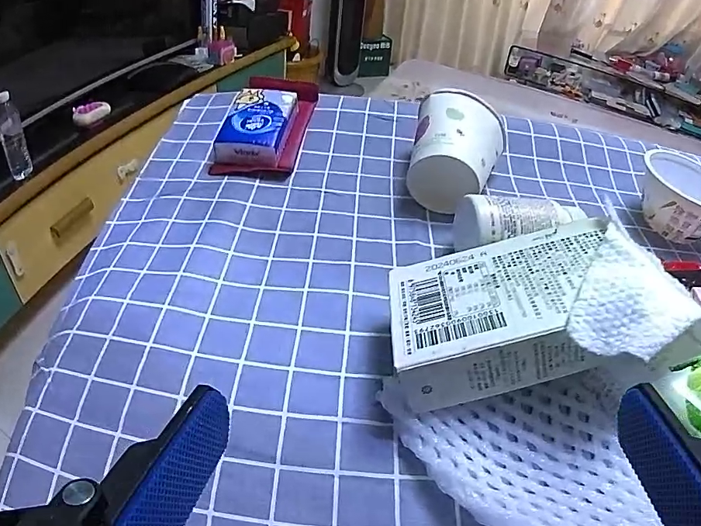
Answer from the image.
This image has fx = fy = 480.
If the column index for the paper cup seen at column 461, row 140 were accidentally copied from the blue tissue pack, would it be too small or too large, with columns numbered left to right?
Too small.
Drawing a vertical line through the blue tissue pack, how many of the paper cup and the blue tissue pack lie strictly to its left in the picture: one or none?
None.
If depth keying removed only the more distant of the paper cup and the foam netting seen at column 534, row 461, would the foam netting stay in the picture?
Yes.
After exchanging the two side halves of this picture, would the left half contain the foam netting?
Yes.
If a loop walks image rows from top to bottom, which of the blue tissue pack or the foam netting does it hit last?
The foam netting.
If the photo were read like a map with north at the top, which of the foam netting or the blue tissue pack would be further north?
The blue tissue pack.
